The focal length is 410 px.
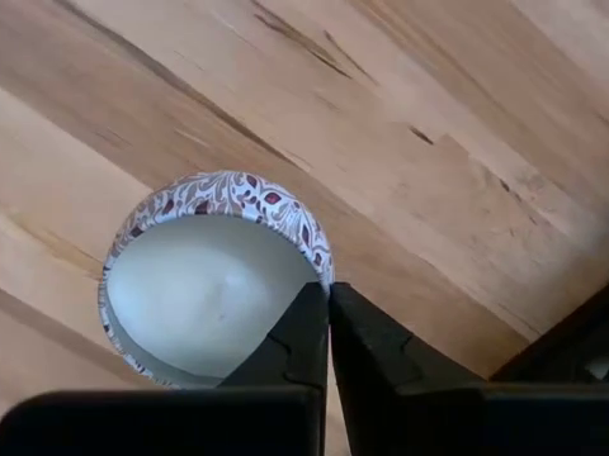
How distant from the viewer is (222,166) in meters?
0.16

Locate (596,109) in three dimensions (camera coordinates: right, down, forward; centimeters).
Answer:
(10.7, -4.3, 15.2)

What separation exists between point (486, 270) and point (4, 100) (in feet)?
0.68

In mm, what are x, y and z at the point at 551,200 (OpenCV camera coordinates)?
(98, -11, 166)

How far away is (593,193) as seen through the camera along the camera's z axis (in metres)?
0.16

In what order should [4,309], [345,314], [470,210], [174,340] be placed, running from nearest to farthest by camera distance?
[345,314]
[174,340]
[470,210]
[4,309]

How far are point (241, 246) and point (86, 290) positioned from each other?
122mm

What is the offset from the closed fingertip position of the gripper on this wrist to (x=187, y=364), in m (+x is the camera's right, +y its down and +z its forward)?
(-0.041, 0.020, 0.006)

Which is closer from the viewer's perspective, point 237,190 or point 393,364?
point 393,364

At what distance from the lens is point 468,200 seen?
0.547ft

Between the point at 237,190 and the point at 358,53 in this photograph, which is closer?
the point at 237,190

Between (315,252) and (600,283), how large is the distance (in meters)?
0.14

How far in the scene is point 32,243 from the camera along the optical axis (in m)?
0.18

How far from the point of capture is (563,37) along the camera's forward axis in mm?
143

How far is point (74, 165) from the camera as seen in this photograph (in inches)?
6.51

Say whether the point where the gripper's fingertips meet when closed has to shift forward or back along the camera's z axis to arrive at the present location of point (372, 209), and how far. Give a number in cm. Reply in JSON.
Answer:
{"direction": "forward", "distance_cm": 6.0}

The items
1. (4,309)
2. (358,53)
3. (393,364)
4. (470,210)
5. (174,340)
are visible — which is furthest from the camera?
(4,309)

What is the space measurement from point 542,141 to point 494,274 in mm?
58

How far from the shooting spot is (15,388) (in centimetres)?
21.5

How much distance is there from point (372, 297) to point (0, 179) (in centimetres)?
16.7

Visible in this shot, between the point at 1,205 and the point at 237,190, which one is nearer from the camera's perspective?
the point at 237,190

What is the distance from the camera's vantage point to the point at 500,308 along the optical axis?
18.6 centimetres

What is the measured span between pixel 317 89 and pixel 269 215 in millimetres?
71

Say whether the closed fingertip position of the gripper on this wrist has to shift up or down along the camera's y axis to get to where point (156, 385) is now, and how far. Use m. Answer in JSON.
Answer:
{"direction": "down", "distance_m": 0.064}

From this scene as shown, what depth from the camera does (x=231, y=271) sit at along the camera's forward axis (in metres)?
0.11

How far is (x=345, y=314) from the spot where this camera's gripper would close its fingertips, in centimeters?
2.5

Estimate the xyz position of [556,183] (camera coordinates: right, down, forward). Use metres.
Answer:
(0.099, -0.018, 0.163)
